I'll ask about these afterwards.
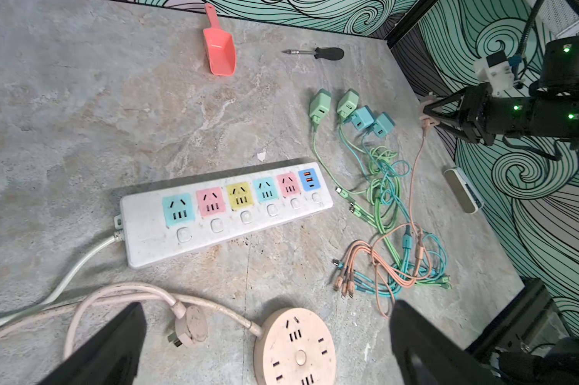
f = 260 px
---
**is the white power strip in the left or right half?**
left

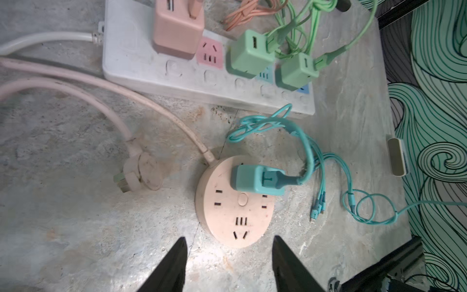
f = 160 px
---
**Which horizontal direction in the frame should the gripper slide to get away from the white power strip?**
right

